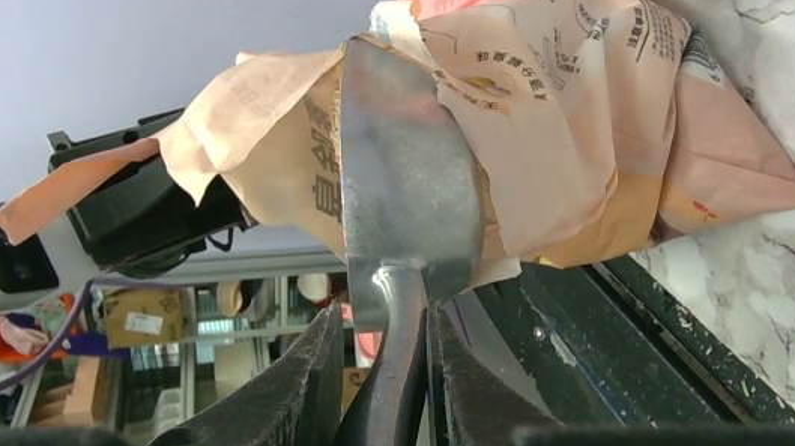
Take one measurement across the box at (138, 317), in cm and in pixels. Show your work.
Physical size ≈ 31.3 cm
Edge pixels: (104, 320), (182, 315)
Apparent size = √((182 − 104)² + (320 − 315)²) = 78 px
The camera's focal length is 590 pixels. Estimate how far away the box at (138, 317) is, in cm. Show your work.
Depth = focal length × physical size ÷ apparent size = 590 × 31.3 ÷ 78 = 236.8 cm
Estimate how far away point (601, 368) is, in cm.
39.9
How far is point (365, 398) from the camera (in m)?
0.11
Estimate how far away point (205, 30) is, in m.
0.71
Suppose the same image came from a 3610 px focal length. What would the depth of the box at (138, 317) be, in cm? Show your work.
Depth = focal length × physical size ÷ apparent size = 3610 × 31.3 ÷ 78 = 1448.6 cm
